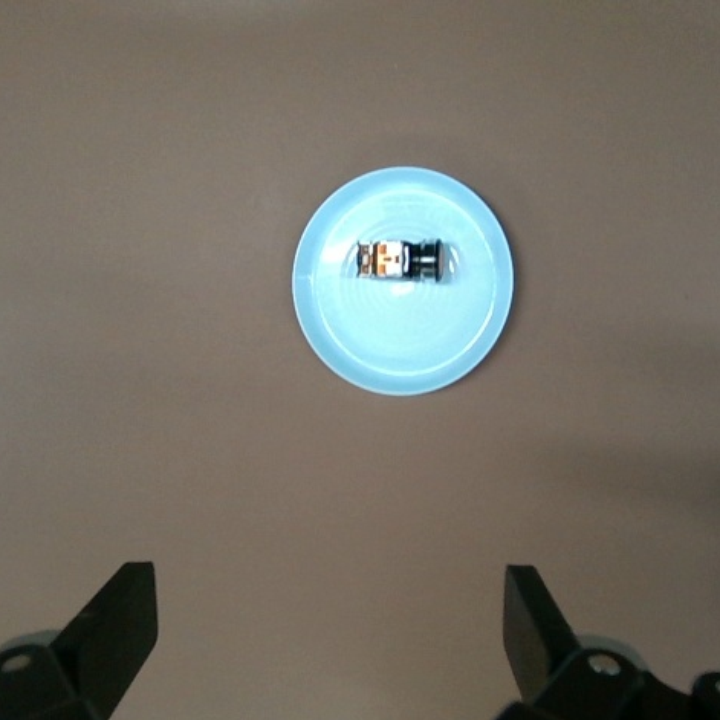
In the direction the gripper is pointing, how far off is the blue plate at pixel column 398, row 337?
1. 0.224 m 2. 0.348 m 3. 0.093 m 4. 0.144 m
2. 0.348 m
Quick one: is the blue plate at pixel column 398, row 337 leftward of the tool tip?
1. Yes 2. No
2. No
